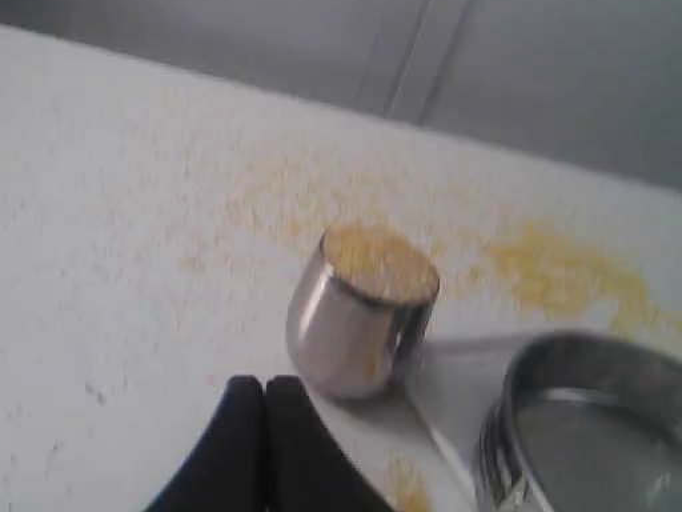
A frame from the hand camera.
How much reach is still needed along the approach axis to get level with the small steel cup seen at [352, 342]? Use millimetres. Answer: 192
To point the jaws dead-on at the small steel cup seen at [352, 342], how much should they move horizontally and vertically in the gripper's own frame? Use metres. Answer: right by 0.047 and down by 0.088
